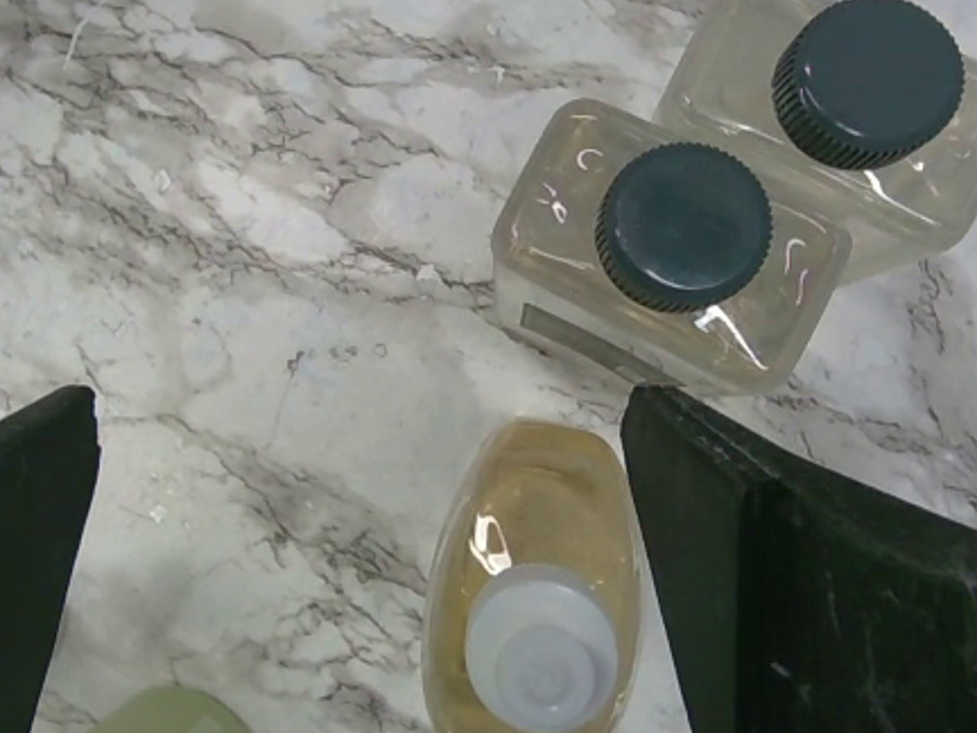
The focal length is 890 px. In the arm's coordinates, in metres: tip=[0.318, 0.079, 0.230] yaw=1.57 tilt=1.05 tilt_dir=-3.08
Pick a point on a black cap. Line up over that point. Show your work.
Black cap: pixel (681, 236)
Where the gripper would land: (437, 425)
Gap right in the image ≈ 0.062 m
Gap up in the image ≈ 0.034 m
Image right, in the arm's axes = (cos(yaw), sin(yaw)) = (cos(1.57), sin(1.57)) = (0.001, 1.000)
Image up, in the arm's axes = (-sin(yaw), cos(yaw)) = (-1.000, 0.001)
Move = gap right * image right + gap up * image up = 0.062 * (0.001, 1.000) + 0.034 * (-1.000, 0.001) = (-0.034, 0.062) m
Goal = tip + move = (0.318, 0.079) + (-0.034, 0.062) = (0.284, 0.141) m
Distance to move = sqrt((-0.034)^2 + 0.062^2) = 0.071 m
Lined up to begin with (within 0.02 m)? 0.071 >= 0.02, so no
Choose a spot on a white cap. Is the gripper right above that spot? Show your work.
White cap: pixel (541, 650)
Where the gripper would land: (437, 425)
Gap right in the image ≈ 0.030 m
Gap up in the image ≈ -0.047 m
Image right, in the arm's axes = (cos(yaw), sin(yaw)) = (cos(1.57), sin(1.57)) = (0.001, 1.000)
Image up, in the arm's axes = (-sin(yaw), cos(yaw)) = (-1.000, 0.001)
Move = gap right * image right + gap up * image up = 0.030 * (0.001, 1.000) + (-0.047) * (-1.000, 0.001) = (0.047, 0.030) m
Goal = tip + move = (0.318, 0.079) + (0.047, 0.030) = (0.365, 0.109) m
Distance to move = sqrt(0.047^2 + 0.030^2) = 0.056 m
Lined up (within 0.02 m)? 0.056 >= 0.02, so no
